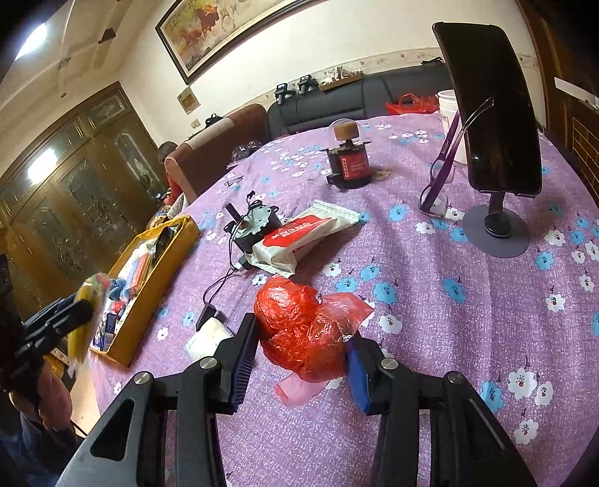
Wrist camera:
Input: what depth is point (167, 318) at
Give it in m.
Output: 0.288
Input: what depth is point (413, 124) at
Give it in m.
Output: 0.423
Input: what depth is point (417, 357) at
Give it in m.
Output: 0.135
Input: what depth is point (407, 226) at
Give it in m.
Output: 0.223
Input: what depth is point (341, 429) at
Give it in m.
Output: 0.121
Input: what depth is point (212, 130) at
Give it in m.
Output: 1.425
